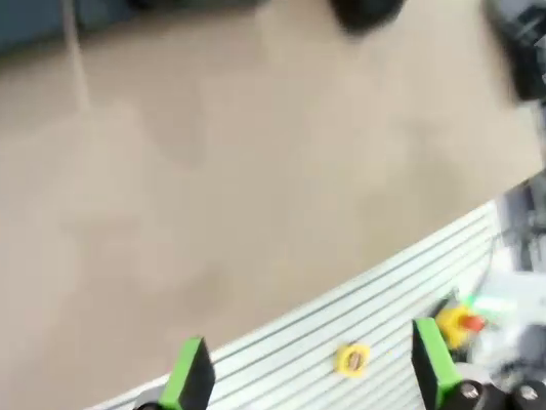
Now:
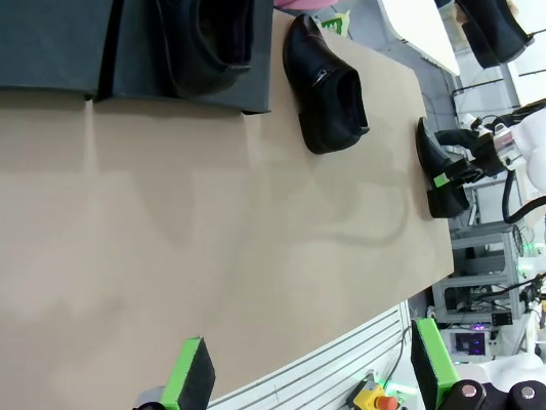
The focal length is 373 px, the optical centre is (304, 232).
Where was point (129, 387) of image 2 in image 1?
[153, 325]
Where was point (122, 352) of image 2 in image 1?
[141, 288]
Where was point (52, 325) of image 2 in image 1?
[64, 270]
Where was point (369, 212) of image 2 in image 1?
[432, 103]
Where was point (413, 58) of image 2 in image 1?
out of view
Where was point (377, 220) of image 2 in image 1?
[444, 112]
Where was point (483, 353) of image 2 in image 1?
out of view
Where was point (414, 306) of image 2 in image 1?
[513, 206]
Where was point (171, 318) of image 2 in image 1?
[193, 245]
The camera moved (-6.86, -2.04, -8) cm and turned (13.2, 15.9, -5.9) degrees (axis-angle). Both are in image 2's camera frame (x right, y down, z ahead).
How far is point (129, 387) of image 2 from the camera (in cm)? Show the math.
In image 1: (153, 325)
Lens distortion: too large to triangulate
Depth ≈ 35.5 cm
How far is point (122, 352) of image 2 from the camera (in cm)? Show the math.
In image 1: (141, 288)
Lens distortion: too large to triangulate
Depth ≈ 35.8 cm
